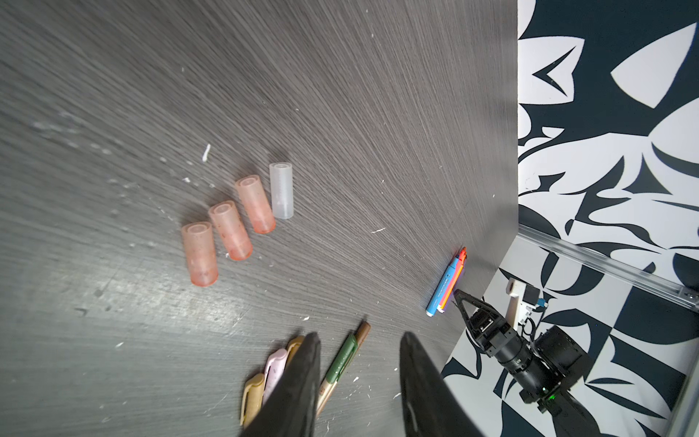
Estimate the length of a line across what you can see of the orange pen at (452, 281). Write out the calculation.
True size ≈ 12.9 cm
Opposite edges: (440, 312), (465, 249)
Size in pixels = √((465 - 440)² + (312 - 249)²) = 68 px
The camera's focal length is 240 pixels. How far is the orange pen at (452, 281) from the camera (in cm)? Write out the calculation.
Depth = focal length · true size / size in pixels = 240 · 12.9 / 68 = 45.5 cm
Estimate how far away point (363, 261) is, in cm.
28.3
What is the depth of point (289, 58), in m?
0.156
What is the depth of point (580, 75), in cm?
38.2
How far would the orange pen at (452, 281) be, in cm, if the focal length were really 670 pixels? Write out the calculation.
Depth = focal length · true size / size in pixels = 670 · 12.9 / 68 = 127.1 cm
